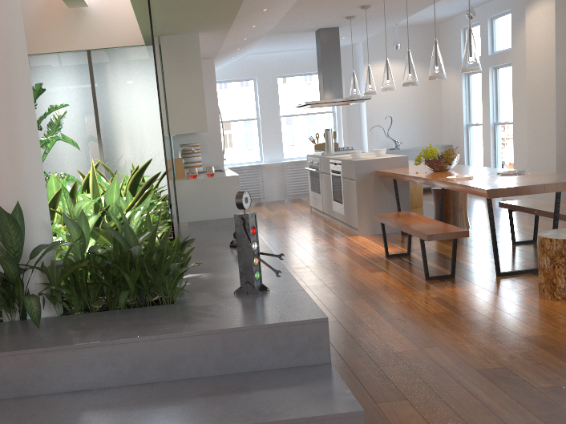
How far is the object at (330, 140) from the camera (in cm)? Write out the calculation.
Edge pixels: (329, 128), (330, 155)
True span ~ 36.8 cm
Span in pixels = sqrt((330 - 329)**2 + (155 - 128)**2) = 27 px
Focal length ~ 710 px
Depth = focal length * true span / span in pixels = 710 * 36.8 / 27 = 967.7 cm
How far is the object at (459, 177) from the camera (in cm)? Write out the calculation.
Edge pixels: (446, 177), (473, 176)
True span ~ 22.5 cm
Span in pixels = sqrt((473 - 446)**2 + (177 - 176)**2) = 27 px
Depth = focal length * true span / span in pixels = 710 * 22.5 / 27 = 591.7 cm
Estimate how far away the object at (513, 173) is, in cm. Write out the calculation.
Edge pixels: (497, 174), (526, 171)
True span ~ 24.0 cm
Span in pixels = sqrt((526 - 497)**2 + (174 - 171)**2) = 29 px
Depth = focal length * true span / span in pixels = 710 * 24.0 / 29 = 587.6 cm
